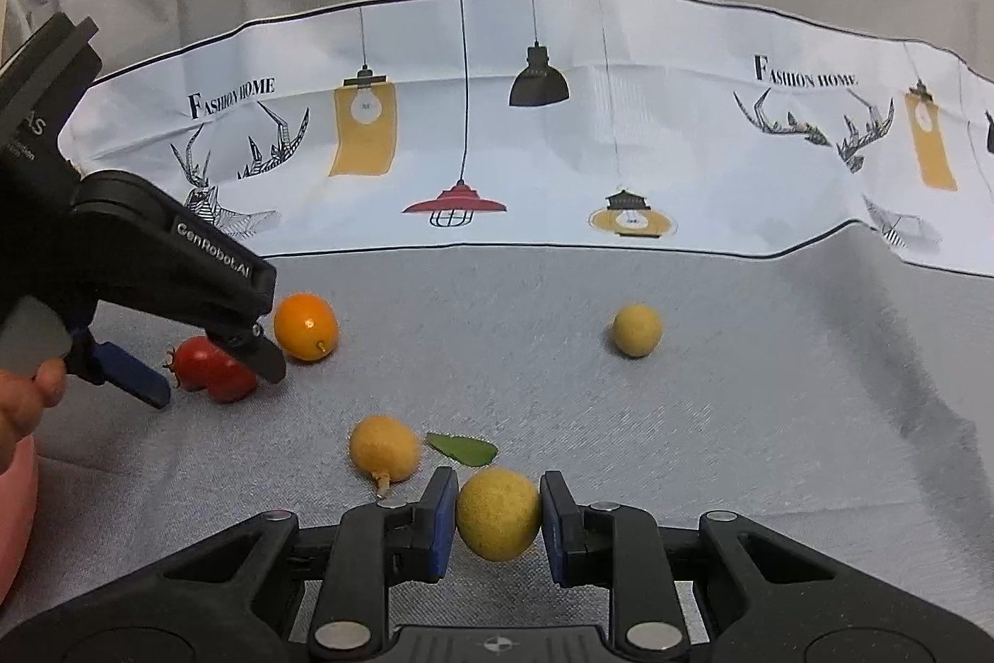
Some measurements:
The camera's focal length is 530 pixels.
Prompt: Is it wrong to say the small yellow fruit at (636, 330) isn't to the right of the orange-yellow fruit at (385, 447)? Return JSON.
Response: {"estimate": "yes"}

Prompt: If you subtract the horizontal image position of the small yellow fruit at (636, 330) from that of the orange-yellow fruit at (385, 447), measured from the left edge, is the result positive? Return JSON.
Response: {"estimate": "no"}

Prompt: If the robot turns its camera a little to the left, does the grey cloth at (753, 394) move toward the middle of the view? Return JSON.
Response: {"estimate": "no"}

